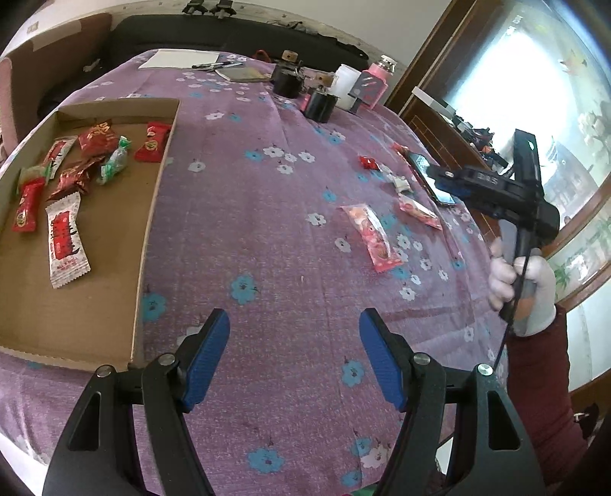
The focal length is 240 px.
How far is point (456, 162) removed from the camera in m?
0.897

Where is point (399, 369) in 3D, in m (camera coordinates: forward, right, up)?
(0.066, 0.035, -0.040)

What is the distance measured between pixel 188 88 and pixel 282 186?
0.292m

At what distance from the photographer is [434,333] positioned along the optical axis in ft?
0.724

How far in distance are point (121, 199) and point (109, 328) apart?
0.116m

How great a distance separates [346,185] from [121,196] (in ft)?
0.883

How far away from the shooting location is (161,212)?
0.182 m

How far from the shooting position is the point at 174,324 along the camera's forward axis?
140mm

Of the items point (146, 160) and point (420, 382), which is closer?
point (420, 382)

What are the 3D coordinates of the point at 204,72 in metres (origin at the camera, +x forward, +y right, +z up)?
(0.391, -0.205, 0.405)

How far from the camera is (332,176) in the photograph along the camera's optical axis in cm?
30.2

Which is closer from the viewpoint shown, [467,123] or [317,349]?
[317,349]

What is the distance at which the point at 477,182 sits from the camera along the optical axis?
16.1 cm

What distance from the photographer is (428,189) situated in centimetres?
41.5

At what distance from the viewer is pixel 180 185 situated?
20.5 centimetres

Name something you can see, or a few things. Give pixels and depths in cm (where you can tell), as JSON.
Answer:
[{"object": "tabletop", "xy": [267, 237], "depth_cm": 21.0}, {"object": "little red sweet", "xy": [369, 163], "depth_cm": 35.1}, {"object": "dark phone", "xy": [442, 196]}, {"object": "red bar", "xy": [25, 208]}, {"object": "long pink packet", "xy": [370, 237], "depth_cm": 24.7}, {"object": "cardboard tray", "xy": [96, 305], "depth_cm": 11.8}]

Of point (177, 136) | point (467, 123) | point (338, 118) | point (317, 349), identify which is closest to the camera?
point (317, 349)
